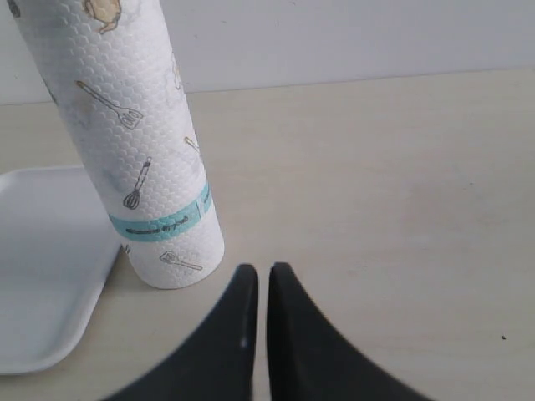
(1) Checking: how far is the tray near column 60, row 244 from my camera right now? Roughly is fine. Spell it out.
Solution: four hundred two millimetres
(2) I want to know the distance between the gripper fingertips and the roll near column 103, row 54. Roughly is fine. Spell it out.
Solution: one hundred seventy-two millimetres
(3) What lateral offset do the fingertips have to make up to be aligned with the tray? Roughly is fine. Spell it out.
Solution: left: one hundred ninety-six millimetres
